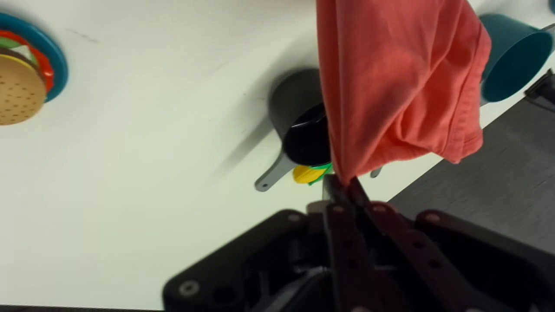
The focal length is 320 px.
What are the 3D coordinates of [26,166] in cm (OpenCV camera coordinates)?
(-30.2, 1.1, 38.1)

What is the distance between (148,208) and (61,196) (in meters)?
0.12

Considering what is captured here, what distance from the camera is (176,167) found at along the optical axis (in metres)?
0.47

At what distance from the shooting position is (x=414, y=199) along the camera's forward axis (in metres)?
0.96

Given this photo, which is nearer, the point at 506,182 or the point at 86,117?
the point at 86,117

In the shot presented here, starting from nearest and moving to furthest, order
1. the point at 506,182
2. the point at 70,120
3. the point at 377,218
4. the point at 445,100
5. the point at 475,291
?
the point at 475,291 < the point at 377,218 < the point at 445,100 < the point at 70,120 < the point at 506,182

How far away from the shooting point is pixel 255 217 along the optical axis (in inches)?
25.00

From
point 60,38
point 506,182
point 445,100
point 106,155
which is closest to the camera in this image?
point 445,100

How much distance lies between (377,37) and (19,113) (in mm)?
311

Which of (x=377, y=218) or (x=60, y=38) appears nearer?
(x=377, y=218)

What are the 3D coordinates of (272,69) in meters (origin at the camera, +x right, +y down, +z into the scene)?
(-0.008, -0.114, 0.415)

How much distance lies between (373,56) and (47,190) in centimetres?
44.6

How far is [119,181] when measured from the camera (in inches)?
17.62

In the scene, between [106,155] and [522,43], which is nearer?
[106,155]

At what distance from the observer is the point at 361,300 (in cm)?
7.4

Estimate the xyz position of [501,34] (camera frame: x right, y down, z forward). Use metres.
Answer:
(0.311, -0.172, 0.446)

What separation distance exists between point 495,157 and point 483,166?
37 millimetres

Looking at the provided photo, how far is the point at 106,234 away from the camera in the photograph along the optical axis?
51.1cm

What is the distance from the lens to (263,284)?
0.10 m

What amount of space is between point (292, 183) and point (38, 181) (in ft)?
1.26

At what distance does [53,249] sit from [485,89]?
0.71 metres

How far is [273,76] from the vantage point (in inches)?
16.66

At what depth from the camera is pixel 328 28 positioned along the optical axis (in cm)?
15.0
